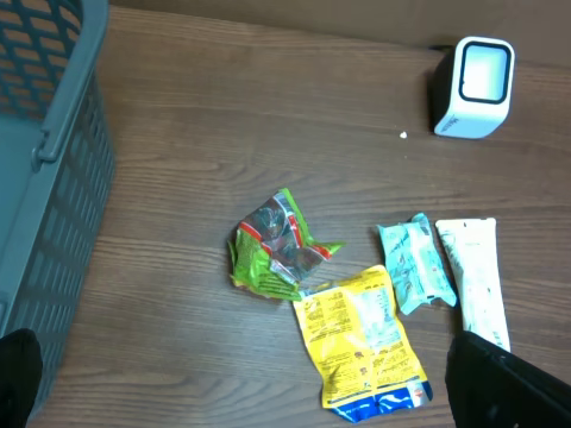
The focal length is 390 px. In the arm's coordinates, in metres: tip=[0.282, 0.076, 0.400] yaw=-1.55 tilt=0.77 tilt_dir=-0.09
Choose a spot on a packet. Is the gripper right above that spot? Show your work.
Packet: pixel (368, 364)
Where the gripper would land: (203, 339)
Gap right in the image ≈ 0.203 m
Gap up in the image ≈ -0.028 m
Image right, in the arm's axes = (cos(yaw), sin(yaw)) = (cos(-1.55), sin(-1.55)) = (0.021, -1.000)
Image up, in the arm's axes = (-sin(yaw), cos(yaw)) = (1.000, 0.021)
Move = gap right · image right + gap up · image up = 0.203 · (0.021, -1.000) + (-0.028) · (1.000, 0.021) = (-0.024, -0.204) m
New position = tip + move = (0.282, 0.076) + (-0.024, -0.204) = (0.258, -0.128) m
Length of the move = √((-0.024)² + (-0.204)²) = 0.205 m
Lined up (within 0.02 m)? 0.205 ≥ 0.02, so no
